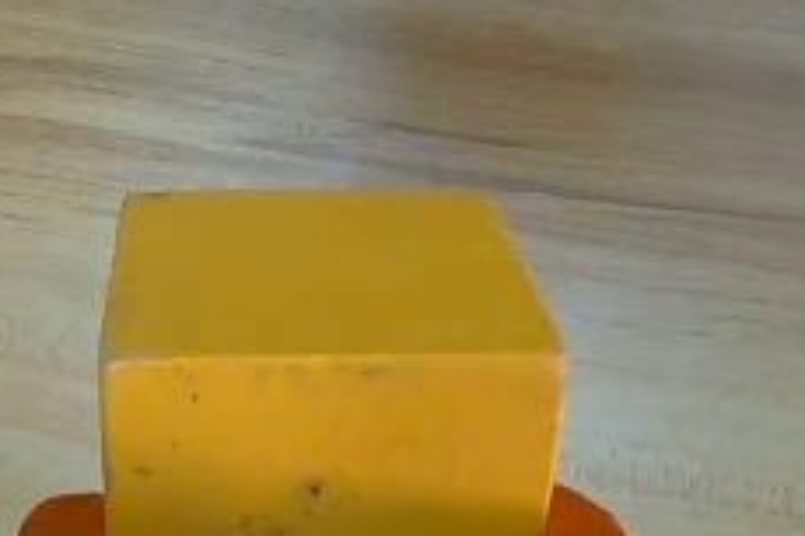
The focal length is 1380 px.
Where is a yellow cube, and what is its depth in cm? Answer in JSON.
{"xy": [330, 362], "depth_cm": 11.8}
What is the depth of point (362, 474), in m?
0.124
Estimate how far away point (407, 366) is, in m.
0.118
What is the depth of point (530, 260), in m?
0.247
